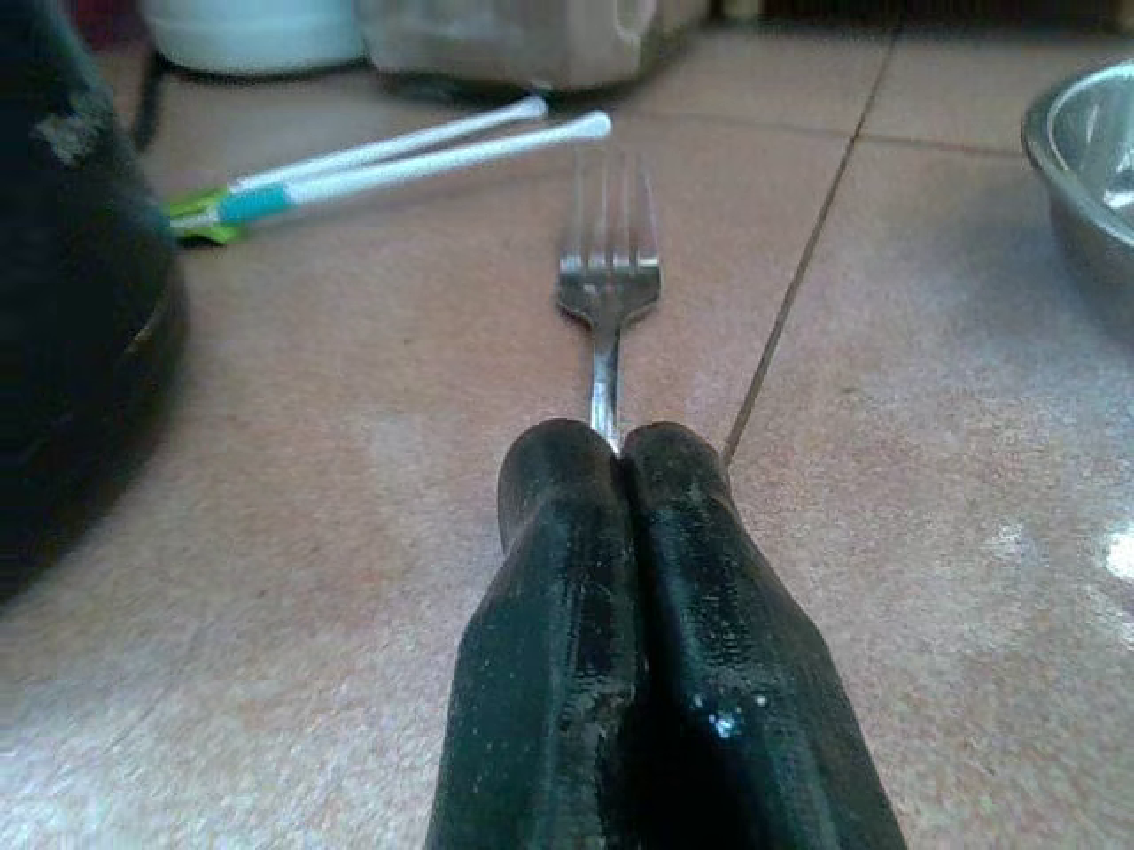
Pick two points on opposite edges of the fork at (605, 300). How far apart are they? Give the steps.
Real size ≈ 2.3 cm
Endpoints: (559, 300), (656, 300)
Apparent size = 656 - 559 = 97 px
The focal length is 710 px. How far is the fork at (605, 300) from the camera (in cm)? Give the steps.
Distance = focal length · real size / apparent size = 710 · 2.3 / 97 = 16.8 cm
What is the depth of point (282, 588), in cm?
11.5
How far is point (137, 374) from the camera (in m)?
0.12
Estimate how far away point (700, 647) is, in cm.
6.0
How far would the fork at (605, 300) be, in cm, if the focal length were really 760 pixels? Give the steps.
Distance = focal length · real size / apparent size = 760 · 2.3 / 97 = 18.0 cm
